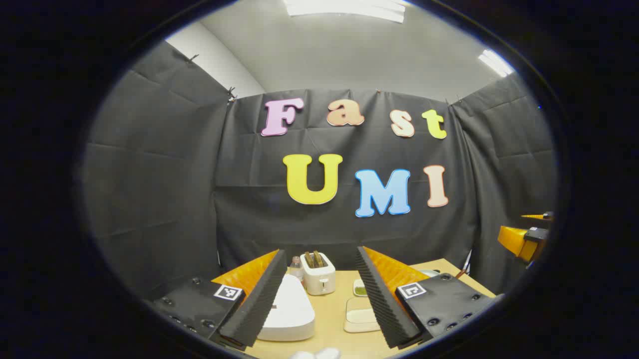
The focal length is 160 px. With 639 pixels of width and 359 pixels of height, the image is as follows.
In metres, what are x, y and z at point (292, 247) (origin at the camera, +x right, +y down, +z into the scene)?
(-0.175, 0.472, 0.917)

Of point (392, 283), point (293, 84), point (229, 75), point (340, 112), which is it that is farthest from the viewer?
point (293, 84)

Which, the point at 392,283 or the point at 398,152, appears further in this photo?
the point at 398,152

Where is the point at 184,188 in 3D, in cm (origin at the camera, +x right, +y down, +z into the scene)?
(-81.4, 4.8, 70.0)

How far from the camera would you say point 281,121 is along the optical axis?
41.34 inches

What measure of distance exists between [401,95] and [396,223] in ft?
3.65

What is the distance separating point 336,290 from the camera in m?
0.60

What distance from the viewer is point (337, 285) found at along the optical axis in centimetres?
64.6

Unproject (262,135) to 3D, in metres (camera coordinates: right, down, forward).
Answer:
(-0.408, -0.368, 1.032)

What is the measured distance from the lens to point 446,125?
93.3 centimetres

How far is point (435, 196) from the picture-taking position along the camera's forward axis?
2.841 ft

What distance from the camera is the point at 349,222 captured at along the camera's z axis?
0.93 metres

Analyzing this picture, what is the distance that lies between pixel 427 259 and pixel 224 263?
1508 millimetres

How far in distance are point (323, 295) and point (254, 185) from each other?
0.84m

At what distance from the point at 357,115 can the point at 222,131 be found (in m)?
1.05

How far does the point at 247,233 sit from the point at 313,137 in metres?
0.85

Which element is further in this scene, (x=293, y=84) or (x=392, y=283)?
(x=293, y=84)

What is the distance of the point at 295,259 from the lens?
0.64 metres

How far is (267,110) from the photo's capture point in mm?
1069

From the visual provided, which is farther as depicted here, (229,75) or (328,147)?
(229,75)

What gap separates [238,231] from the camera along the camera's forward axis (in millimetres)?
934

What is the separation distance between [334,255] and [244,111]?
1.39 m

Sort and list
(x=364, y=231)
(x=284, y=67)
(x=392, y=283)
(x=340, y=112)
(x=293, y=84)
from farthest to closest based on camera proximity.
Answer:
(x=293, y=84), (x=284, y=67), (x=340, y=112), (x=364, y=231), (x=392, y=283)
